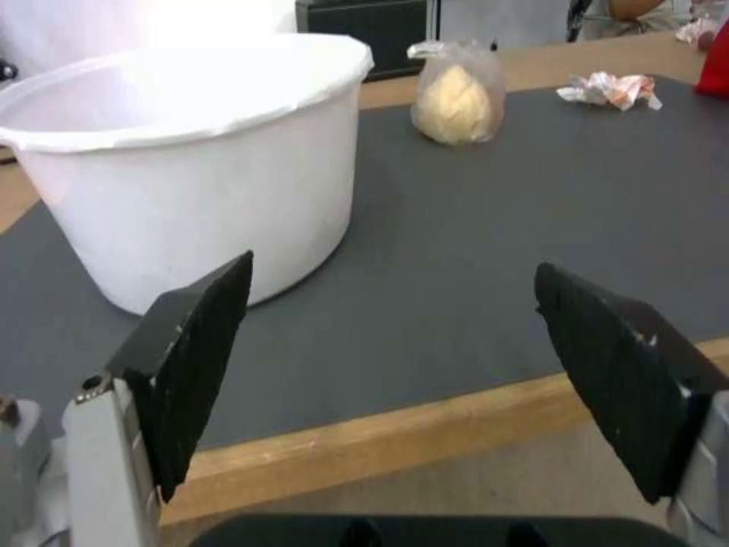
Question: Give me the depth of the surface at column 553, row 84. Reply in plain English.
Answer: From the viewpoint of this photo, the surface at column 553, row 84 is 21.4 inches away.

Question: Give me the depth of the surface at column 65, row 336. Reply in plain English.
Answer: From the viewpoint of this photo, the surface at column 65, row 336 is 8.4 inches away.

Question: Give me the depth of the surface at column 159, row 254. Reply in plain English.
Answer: From the viewpoint of this photo, the surface at column 159, row 254 is 7.4 inches away.

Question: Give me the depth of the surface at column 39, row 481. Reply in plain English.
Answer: From the viewpoint of this photo, the surface at column 39, row 481 is 2.8 inches away.

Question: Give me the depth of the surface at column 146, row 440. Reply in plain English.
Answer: From the viewpoint of this photo, the surface at column 146, row 440 is 3.1 inches away.

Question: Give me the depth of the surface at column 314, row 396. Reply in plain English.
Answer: From the viewpoint of this photo, the surface at column 314, row 396 is 7.0 inches away.

